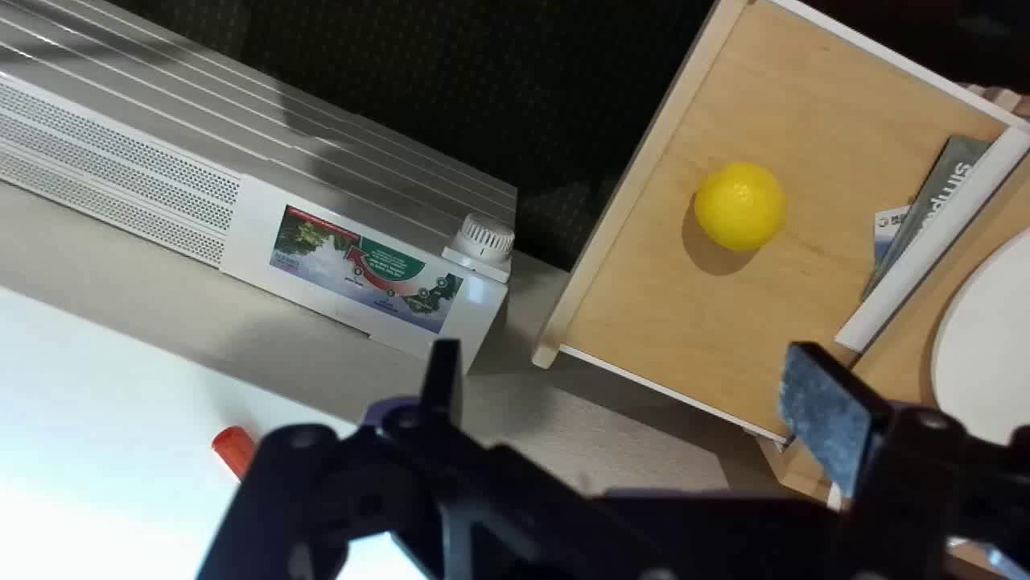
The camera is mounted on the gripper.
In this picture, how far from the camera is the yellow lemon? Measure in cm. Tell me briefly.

46.7 cm.

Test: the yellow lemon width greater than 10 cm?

no

